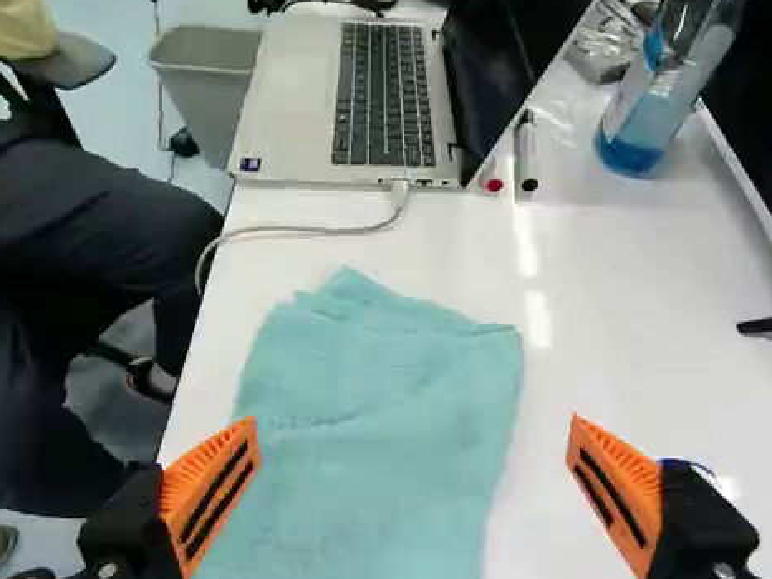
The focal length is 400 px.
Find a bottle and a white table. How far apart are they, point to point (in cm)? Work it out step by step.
Bottle: pixel (656, 107), depth ≈ 36.9 cm
White table: pixel (691, 307), depth ≈ 34.5 cm
Difference across the image ≈ 19.1 cm
Depth difference = 36.9 - 34.5 = 2.4 cm
Distance = sqrt(difference across the image^2 + depth difference^2) = sqrt(19.1^2 + 2.4^2) = 19.3 cm
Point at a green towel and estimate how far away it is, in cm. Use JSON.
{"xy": [360, 473], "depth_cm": 22.9}
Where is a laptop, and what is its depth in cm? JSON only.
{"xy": [383, 100], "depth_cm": 43.7}
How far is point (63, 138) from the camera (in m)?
0.661
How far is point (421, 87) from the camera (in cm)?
45.2
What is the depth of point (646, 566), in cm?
11.9
